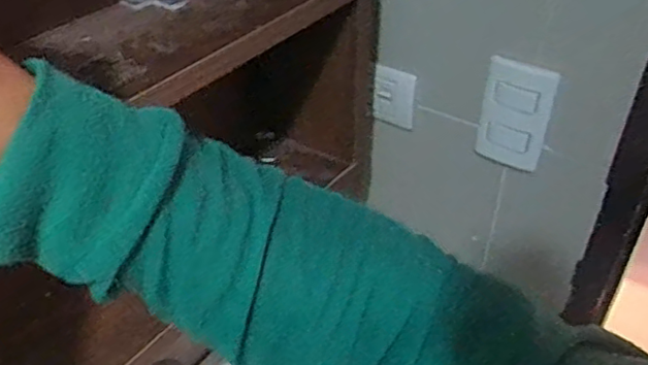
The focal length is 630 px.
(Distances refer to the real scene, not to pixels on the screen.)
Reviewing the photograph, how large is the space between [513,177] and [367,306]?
413 millimetres

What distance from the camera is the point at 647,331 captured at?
1507mm

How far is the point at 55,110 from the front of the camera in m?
0.20

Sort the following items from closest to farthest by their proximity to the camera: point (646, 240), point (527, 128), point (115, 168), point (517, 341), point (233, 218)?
1. point (115, 168)
2. point (233, 218)
3. point (517, 341)
4. point (527, 128)
5. point (646, 240)

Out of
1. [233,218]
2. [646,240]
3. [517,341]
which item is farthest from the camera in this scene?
[646,240]

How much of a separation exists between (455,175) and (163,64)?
1.264 feet

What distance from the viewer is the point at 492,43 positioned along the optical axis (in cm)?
63.0

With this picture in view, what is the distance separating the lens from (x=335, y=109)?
66.0 cm

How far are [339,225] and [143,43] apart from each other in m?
0.24

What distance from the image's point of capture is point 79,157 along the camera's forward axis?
212mm

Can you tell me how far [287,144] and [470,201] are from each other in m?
0.22

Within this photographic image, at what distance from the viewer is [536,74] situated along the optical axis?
0.57m

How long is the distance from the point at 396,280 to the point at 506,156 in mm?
386

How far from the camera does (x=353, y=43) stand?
597 mm

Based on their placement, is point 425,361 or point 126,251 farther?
point 425,361

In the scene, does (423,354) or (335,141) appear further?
(335,141)

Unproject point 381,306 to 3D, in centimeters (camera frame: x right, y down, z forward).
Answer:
(2.6, 5.6, 28.3)

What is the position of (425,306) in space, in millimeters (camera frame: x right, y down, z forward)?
(46, 57, 287)

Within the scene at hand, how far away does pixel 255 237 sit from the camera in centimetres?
25.4

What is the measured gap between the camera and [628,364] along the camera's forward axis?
27.8 cm

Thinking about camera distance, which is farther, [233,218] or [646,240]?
[646,240]

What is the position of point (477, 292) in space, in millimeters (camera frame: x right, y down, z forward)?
(72, 52, 295)

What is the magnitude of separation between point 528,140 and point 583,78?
78 millimetres
